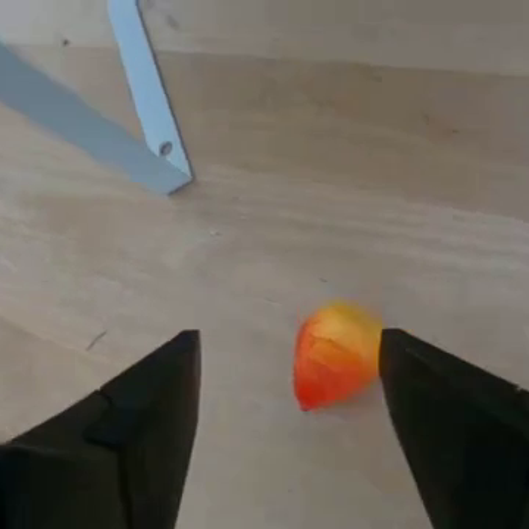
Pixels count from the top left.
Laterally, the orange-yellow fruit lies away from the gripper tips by 1.8 centimetres right.
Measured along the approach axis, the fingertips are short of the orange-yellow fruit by 2.9 centimetres.
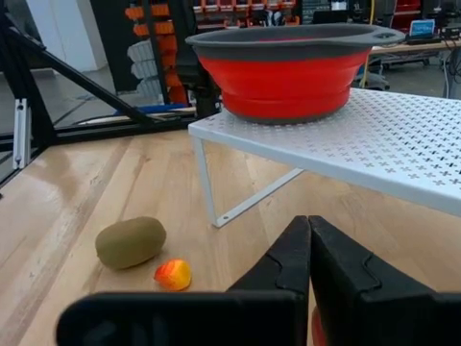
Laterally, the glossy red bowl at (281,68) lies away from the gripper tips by 0.6 centimetres left.
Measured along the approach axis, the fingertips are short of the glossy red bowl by 16.6 centimetres.
